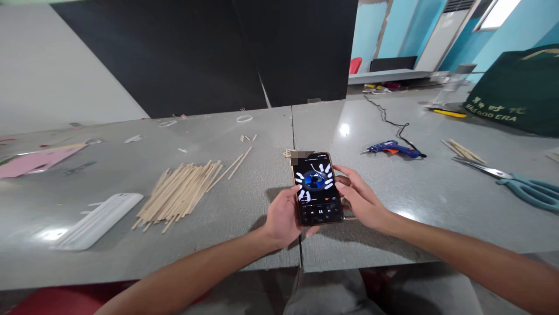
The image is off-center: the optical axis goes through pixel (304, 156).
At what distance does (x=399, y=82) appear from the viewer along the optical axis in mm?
996

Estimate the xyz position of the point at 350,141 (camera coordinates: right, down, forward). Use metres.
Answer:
(0.167, -0.072, 0.513)

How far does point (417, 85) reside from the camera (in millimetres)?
945

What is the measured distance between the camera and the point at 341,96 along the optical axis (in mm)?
836

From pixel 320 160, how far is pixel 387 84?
1127 mm

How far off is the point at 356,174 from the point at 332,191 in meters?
0.060

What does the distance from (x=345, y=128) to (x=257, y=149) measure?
372mm

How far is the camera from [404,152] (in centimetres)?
42.3

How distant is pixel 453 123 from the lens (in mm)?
559

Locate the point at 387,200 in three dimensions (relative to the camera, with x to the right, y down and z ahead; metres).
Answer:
(0.188, 0.131, 0.321)

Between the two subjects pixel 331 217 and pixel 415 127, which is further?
pixel 415 127

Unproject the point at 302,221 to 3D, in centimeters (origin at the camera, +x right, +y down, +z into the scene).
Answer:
(-0.3, 14.7, 24.5)

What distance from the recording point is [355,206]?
0.221 m

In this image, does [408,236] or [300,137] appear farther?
[300,137]

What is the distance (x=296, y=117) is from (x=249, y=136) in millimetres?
267

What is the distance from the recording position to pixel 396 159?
426 mm

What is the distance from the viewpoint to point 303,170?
271 millimetres

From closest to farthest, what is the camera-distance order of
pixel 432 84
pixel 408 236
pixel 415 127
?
pixel 408 236
pixel 415 127
pixel 432 84

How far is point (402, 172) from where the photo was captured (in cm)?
38.6

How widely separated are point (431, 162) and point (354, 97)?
683mm

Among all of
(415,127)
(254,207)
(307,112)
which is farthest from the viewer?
(307,112)

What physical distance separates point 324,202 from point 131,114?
1388 millimetres

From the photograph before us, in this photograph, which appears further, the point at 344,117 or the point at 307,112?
the point at 307,112
